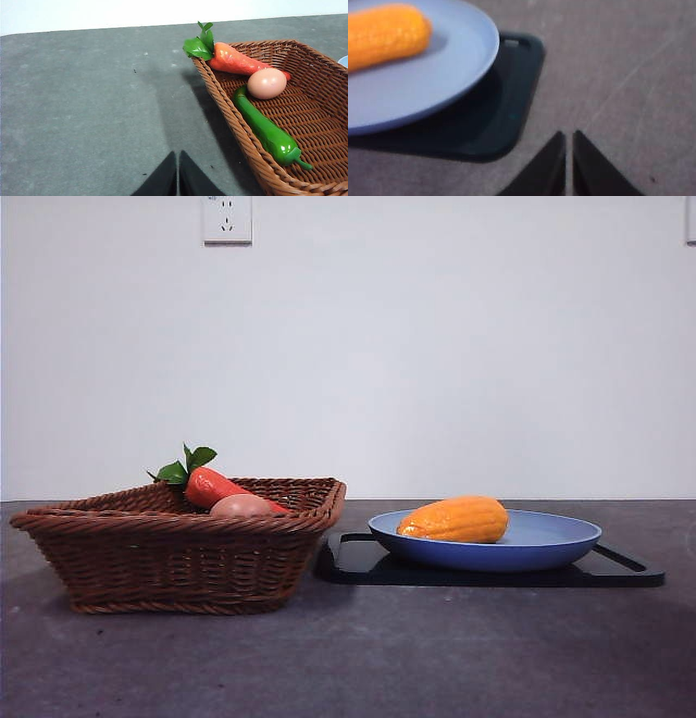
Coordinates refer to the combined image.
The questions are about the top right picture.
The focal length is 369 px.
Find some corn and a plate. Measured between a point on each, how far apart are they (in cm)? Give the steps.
Corn: at (360, 42), depth ≈ 30.0 cm
Plate: at (454, 62), depth ≈ 33.3 cm
Difference across the image ≈ 6.8 cm
Depth difference = 33.3 − 30.0 = 3.3 cm
Distance = √(difference across the image² + depth difference²) = √(6.8² + 3.3²) = 7.6 cm
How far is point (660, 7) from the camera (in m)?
0.489
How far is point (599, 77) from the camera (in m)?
0.352
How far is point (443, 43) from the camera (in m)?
0.354
